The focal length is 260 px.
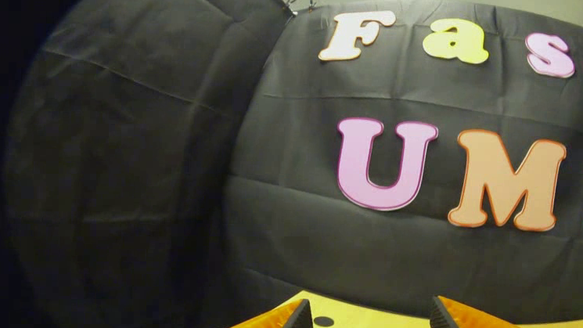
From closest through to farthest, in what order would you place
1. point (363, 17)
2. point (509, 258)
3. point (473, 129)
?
point (509, 258) → point (473, 129) → point (363, 17)

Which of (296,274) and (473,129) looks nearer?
(473,129)

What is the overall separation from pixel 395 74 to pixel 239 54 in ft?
1.96

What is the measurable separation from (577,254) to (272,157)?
106.9cm

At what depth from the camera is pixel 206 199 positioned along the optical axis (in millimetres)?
832

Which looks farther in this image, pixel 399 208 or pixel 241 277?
pixel 241 277

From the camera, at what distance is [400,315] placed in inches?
20.50

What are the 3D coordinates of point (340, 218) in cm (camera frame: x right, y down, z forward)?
(13.8, 18.2, 69.9)

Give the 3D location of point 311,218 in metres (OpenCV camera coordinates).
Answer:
(0.058, 0.187, 0.746)

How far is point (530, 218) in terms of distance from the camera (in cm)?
40.7

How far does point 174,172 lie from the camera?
0.70 metres

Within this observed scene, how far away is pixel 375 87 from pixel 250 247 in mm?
762

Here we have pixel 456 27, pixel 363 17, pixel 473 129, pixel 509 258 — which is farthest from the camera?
pixel 363 17

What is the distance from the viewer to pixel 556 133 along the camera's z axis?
0.39 m

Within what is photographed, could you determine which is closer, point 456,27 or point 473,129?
point 473,129

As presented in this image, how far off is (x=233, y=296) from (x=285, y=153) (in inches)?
26.63

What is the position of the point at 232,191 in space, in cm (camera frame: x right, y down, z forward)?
(-23.0, 11.3, 93.4)

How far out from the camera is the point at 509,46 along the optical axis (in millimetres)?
528

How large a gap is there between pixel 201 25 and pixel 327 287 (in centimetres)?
105.1

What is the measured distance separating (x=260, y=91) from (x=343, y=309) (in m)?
0.95

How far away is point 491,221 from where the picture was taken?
470mm

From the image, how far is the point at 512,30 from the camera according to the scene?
524 mm

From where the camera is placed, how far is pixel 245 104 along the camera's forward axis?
97.0cm
